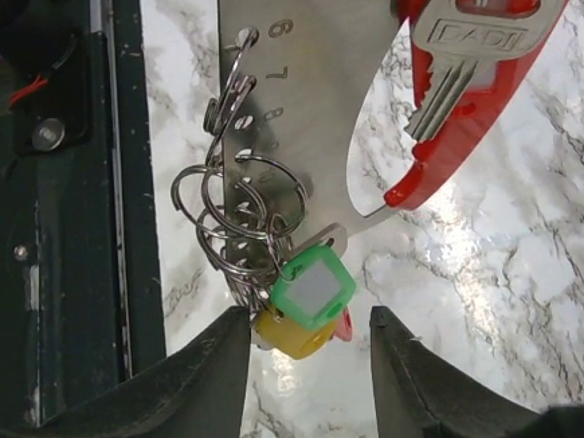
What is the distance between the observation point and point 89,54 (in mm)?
483

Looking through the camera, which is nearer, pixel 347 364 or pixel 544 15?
pixel 544 15

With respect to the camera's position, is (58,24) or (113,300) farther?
(58,24)

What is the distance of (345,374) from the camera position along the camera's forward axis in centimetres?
33.0

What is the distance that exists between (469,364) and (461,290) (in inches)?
1.83

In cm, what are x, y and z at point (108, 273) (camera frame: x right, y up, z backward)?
(-13.8, -4.1, -40.6)

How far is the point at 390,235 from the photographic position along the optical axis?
0.353 meters

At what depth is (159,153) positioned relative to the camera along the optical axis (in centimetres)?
42.7

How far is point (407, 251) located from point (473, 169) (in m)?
0.073

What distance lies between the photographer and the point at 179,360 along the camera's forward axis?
10.4 centimetres

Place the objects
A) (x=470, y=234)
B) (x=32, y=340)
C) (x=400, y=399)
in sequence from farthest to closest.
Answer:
(x=32, y=340), (x=470, y=234), (x=400, y=399)

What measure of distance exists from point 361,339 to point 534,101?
20.2cm

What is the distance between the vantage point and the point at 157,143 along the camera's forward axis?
16.99 inches

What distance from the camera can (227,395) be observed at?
0.115m

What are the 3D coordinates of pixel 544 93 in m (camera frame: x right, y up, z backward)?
(0.175, 0.087, -0.358)

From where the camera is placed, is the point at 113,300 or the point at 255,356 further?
the point at 113,300

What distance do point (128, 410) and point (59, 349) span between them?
35.1cm

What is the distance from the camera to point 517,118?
357 mm

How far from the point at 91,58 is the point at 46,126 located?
2.90 inches

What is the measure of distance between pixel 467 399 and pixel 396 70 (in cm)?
34.7

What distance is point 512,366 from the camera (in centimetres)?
30.4

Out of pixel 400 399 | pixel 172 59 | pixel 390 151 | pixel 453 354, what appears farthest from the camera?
pixel 172 59

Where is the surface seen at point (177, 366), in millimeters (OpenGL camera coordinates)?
(-22, -28, -100)
